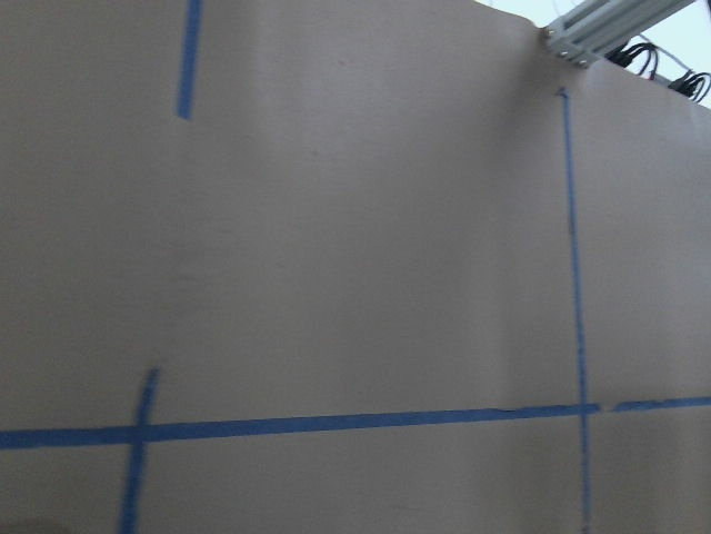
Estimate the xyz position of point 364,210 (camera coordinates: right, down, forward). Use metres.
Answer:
(0.007, -0.045, 0.395)

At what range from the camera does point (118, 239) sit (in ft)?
1.037

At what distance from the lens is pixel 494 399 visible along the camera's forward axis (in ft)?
1.345

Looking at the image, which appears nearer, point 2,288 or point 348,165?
point 2,288

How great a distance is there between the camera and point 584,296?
18.75 inches

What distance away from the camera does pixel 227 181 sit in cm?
35.3

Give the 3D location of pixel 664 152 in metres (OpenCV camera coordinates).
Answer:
(0.342, -0.130, 0.571)

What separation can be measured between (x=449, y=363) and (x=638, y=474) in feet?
0.722

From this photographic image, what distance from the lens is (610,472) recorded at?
44.7 centimetres

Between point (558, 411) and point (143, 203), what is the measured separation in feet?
1.184

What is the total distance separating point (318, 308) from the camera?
0.362 meters

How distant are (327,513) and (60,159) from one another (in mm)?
277

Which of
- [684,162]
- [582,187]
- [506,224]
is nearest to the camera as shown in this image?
[506,224]

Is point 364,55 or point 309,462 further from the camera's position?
point 364,55

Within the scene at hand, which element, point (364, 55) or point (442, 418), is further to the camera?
point (364, 55)

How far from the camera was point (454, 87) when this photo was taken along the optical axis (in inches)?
18.08

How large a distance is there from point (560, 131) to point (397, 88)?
0.182 m

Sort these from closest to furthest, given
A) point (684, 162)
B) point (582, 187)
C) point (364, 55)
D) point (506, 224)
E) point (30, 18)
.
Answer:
point (30, 18) < point (364, 55) < point (506, 224) < point (582, 187) < point (684, 162)

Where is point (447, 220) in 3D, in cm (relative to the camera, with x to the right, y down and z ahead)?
(7.5, -4.0, 42.6)

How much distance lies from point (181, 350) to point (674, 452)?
0.458 m

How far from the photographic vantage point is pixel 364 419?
1.181 ft

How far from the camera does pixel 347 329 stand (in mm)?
368

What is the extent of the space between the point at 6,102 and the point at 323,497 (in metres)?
0.312
